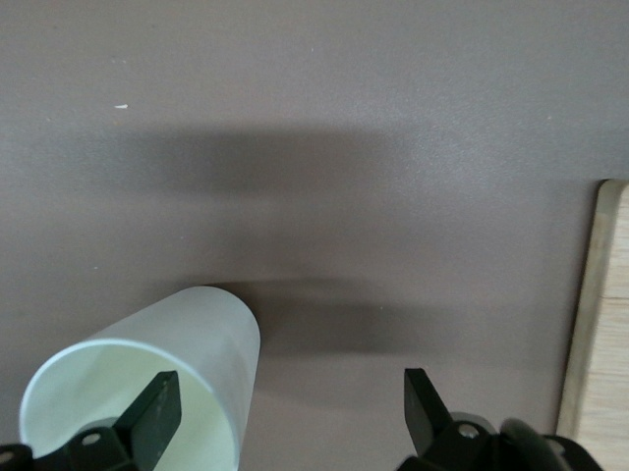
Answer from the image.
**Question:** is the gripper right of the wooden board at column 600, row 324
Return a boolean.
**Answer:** false

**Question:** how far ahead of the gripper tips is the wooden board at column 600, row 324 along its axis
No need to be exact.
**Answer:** Looking down the gripper's axis, the fingertips are behind the wooden board at column 600, row 324 by 0.01 m.

